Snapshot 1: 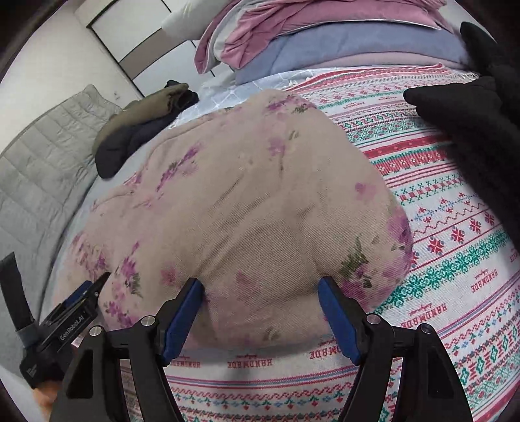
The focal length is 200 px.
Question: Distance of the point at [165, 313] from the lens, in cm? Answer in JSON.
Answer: {"value_cm": 7.6}

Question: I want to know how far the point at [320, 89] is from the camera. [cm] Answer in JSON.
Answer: {"value_cm": 34.2}

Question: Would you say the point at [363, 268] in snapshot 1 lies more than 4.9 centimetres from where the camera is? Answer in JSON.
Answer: {"value": true}

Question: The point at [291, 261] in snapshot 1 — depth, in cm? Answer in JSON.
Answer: {"value_cm": 10.4}

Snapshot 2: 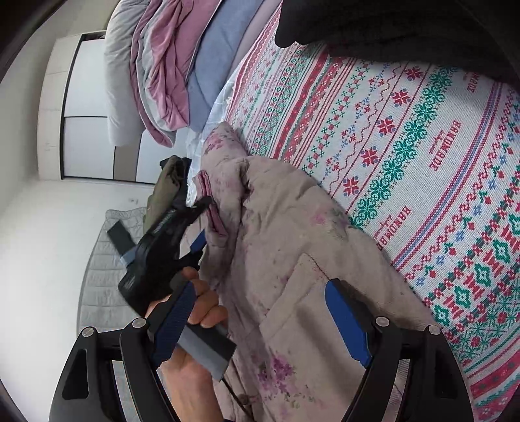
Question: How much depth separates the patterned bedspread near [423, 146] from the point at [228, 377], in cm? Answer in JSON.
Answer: {"value_cm": 18.2}

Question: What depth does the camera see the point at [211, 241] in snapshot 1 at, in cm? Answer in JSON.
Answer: {"value_cm": 11.4}

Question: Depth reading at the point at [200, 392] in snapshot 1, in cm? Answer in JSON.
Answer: {"value_cm": 13.2}

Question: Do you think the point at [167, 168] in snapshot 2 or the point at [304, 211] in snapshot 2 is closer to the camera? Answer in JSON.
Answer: {"value": "point at [304, 211] in snapshot 2"}

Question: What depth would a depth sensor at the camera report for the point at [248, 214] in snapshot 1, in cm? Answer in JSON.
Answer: {"value_cm": 11.5}

